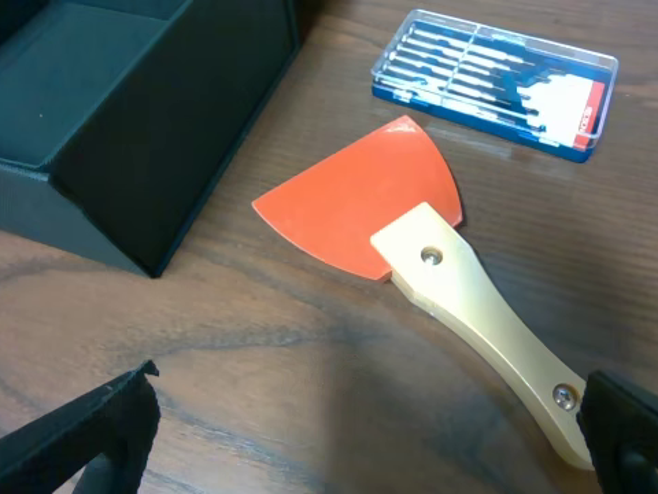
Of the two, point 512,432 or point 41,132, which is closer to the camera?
point 512,432

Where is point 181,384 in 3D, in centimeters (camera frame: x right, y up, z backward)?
(-6.1, -5.7, -19.0)

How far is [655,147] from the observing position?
0.229m

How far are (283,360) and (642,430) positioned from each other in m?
0.142

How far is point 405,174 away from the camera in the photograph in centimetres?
22.2

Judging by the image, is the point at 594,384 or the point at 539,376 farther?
the point at 539,376

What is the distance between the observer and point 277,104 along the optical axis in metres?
0.268

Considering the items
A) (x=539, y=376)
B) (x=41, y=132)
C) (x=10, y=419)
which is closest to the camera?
(x=539, y=376)

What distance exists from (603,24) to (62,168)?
32.7 centimetres

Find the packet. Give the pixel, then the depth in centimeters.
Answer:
[499, 84], 25.5 centimeters

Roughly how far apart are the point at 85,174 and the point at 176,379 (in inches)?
3.50

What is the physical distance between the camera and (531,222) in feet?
0.698

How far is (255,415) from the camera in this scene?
0.181 meters

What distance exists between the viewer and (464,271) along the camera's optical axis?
0.618 feet

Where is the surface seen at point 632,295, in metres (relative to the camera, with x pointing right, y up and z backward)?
(0.137, -0.022, -0.189)

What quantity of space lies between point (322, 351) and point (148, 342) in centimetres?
7.7

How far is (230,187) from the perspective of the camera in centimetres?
24.0

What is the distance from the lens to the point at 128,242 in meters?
0.190
